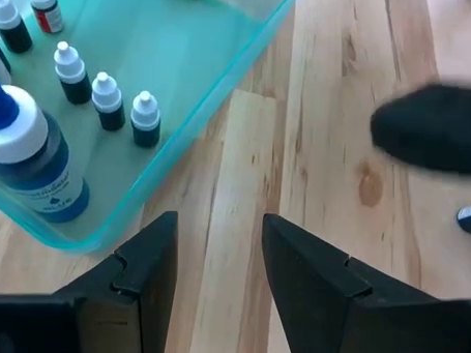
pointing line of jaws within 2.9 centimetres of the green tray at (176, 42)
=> no
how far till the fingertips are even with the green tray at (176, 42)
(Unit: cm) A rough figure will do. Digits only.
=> 20
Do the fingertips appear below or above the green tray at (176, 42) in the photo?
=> below
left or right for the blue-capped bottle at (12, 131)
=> left
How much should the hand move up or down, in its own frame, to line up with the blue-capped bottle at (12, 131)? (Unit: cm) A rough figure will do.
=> 3 up
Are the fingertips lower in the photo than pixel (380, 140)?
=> yes
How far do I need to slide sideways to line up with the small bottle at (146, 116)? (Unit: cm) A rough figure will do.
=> 4 to the left
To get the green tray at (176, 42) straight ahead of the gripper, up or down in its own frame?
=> up
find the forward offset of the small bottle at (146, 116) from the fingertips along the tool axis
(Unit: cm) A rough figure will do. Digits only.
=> 11
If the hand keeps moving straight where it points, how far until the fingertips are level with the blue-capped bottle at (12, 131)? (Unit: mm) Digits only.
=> 27
